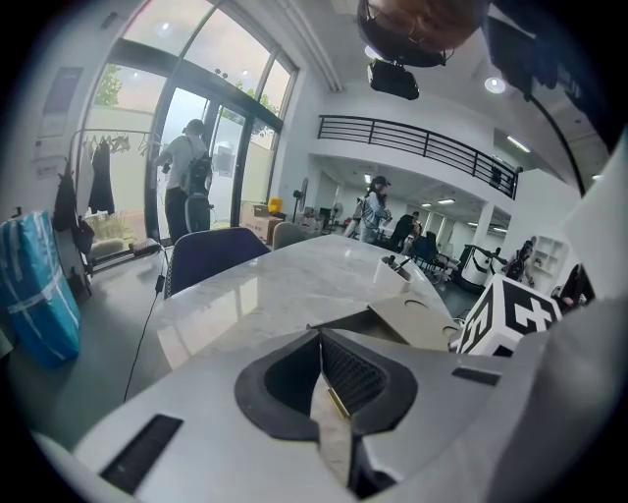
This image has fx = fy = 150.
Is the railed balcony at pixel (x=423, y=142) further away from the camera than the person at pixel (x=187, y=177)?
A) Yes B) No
A
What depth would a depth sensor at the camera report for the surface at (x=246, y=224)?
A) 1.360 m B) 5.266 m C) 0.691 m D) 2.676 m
D
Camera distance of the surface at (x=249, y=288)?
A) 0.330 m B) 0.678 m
A
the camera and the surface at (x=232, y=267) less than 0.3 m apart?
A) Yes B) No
B
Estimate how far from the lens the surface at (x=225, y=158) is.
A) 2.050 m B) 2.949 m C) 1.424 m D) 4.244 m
A
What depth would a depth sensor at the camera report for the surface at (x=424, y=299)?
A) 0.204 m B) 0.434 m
B
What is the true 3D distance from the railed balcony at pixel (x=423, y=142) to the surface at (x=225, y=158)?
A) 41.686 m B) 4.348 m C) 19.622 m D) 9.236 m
B
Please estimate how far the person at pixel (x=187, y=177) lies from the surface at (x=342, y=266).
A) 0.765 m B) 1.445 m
B
